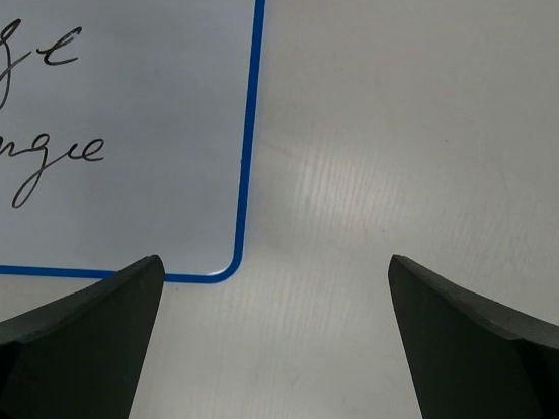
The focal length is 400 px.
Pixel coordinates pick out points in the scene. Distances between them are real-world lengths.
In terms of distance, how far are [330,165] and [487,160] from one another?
11.1 cm

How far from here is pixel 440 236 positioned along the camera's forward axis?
27.8cm

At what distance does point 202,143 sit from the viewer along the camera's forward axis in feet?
0.801

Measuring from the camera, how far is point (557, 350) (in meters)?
0.063

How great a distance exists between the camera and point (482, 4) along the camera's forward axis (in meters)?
0.253

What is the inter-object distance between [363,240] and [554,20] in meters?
0.190

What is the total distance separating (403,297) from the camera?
0.439ft

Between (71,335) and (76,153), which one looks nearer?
(71,335)

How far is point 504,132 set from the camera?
0.270 m

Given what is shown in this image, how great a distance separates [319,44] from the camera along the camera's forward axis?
0.801 feet

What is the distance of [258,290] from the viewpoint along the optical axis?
269 millimetres

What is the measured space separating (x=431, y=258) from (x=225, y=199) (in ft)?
0.495

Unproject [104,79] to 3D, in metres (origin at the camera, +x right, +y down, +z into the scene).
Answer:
(-0.101, -0.075, 0.230)

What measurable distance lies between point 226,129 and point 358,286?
0.140m

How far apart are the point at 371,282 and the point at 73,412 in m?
0.223

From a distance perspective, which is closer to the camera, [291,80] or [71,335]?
[71,335]

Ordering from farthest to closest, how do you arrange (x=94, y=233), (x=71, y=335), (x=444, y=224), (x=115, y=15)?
1. (x=444, y=224)
2. (x=94, y=233)
3. (x=115, y=15)
4. (x=71, y=335)

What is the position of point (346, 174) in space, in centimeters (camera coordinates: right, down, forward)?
(4.4, -2.3, 26.1)

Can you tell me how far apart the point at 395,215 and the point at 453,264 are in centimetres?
6.0

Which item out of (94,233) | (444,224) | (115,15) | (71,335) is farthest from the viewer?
(444,224)

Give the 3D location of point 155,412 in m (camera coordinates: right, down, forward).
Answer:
(-0.088, 0.144, 0.277)

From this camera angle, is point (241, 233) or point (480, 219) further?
point (480, 219)

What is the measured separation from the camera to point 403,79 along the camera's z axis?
255 mm
